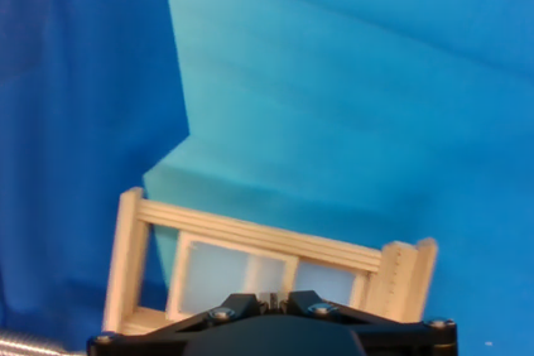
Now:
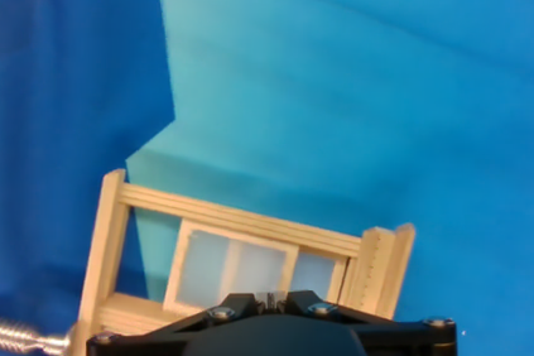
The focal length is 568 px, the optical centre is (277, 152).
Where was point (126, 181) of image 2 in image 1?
[145, 198]
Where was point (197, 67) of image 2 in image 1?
[209, 82]
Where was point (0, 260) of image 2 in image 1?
[25, 277]
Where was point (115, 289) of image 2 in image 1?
[139, 305]
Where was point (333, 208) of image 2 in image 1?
[352, 220]
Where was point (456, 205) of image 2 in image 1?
[479, 214]
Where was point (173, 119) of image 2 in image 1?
[188, 134]
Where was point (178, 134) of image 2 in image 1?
[193, 150]
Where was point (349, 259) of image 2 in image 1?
[369, 274]
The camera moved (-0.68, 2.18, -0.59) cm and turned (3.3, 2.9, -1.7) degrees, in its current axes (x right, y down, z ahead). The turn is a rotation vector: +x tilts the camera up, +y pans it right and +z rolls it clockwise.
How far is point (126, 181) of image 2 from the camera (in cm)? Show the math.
Match in image 1: (145, 198)
Lens distortion: small
With the camera's turn undone = (145, 198) rotated by (-3.3, -2.9, 1.7) degrees = (112, 228)
Shift in y = 228 - 181 = 47 px
Pixels from centre = 228 - 152 = 76 px
Depth = (focal length * move down - pixels from centre * move ahead) / shift = (568 * 2.18 - 76 * (-0.59)) / 47 = (1238.24 - (-44.84)) / 47 = 1283.08 / 47 = 27.3 cm
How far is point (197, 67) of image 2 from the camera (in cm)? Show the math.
Match in image 1: (209, 82)
Lens distortion: small
With the camera's turn undone = (209, 82) rotated by (-3.3, -2.9, 1.7) degrees = (182, 112)
Shift in y = 112 - 67 = 45 px
Pixels from centre = 112 - 152 = -40 px
Depth = (focal length * move down - pixels from centre * move ahead) / shift = (568 * 2.18 - (-40) * (-0.59)) / 45 = (1238.24 - 23.6) / 45 = 1214.64 / 45 = 27.0 cm
